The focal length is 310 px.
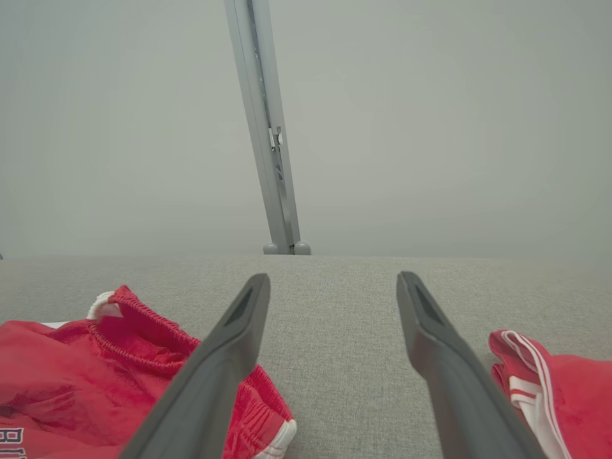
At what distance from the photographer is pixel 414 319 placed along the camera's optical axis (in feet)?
0.265

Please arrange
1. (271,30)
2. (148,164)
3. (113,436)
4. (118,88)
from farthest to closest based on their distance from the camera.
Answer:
(148,164)
(118,88)
(271,30)
(113,436)

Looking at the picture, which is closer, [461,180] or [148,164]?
[461,180]

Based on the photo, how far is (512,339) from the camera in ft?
0.654

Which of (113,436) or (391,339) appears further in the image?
(391,339)

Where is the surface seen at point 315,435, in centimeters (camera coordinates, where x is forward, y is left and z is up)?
(19.4, -0.6, -13.4)

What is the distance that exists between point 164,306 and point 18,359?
0.436 feet

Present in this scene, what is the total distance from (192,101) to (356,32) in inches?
13.23

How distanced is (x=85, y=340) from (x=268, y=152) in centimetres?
47.8

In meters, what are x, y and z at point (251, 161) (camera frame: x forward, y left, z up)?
(0.683, 0.113, 0.141)

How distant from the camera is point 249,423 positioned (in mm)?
150

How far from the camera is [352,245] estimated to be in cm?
71.8

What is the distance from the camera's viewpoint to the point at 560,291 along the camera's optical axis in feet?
1.022

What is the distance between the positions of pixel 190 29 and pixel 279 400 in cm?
65.0

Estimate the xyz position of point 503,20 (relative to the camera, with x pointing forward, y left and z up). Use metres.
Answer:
(0.475, -0.302, 0.321)

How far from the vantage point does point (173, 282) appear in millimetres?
401

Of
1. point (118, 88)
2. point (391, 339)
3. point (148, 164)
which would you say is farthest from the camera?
point (148, 164)

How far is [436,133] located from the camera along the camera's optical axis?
0.569 m

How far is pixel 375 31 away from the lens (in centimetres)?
53.2

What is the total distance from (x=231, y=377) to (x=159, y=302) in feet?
1.053

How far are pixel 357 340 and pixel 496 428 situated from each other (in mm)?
223

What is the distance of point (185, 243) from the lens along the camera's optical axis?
2.705 ft

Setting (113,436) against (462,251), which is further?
(462,251)
